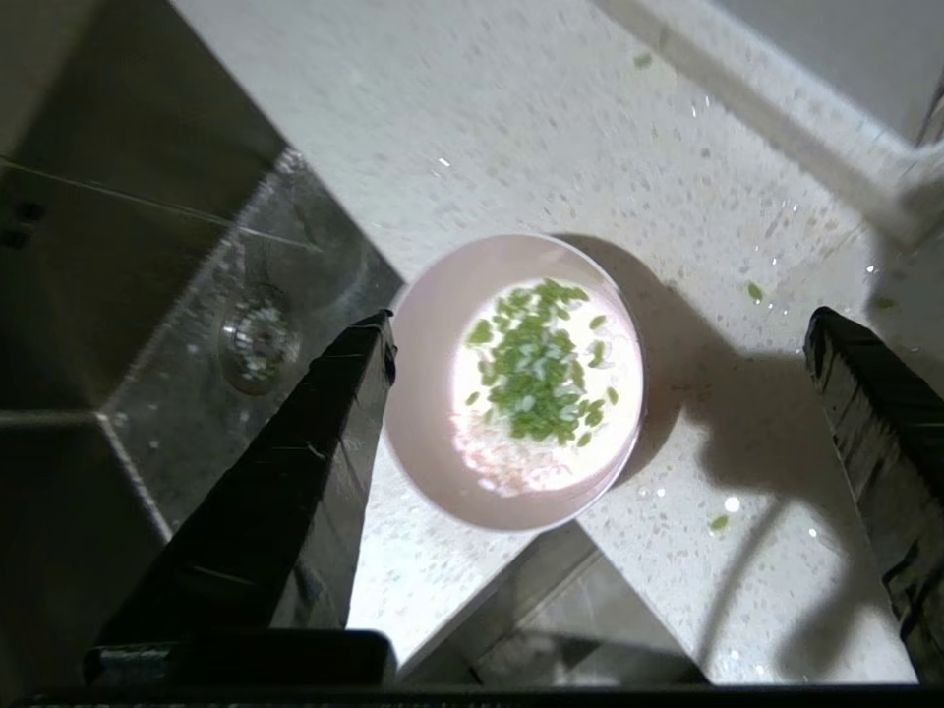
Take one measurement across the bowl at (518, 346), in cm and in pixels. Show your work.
True span ≈ 13.2 cm
Edges: (504, 531), (528, 235)
Apparent span = sqrt((528 - 504)^2 + (531 - 235)^2) = 297 px
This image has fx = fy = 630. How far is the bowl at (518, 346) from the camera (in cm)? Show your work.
Distance from the camera = focal length * true span / apparent span = 630 * 13.2 / 297 = 28.0 cm
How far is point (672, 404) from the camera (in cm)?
27.2
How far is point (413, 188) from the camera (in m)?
0.325
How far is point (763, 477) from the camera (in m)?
0.256
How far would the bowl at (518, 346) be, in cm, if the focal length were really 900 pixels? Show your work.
Distance from the camera = focal length * true span / apparent span = 900 * 13.2 / 297 = 40.0 cm
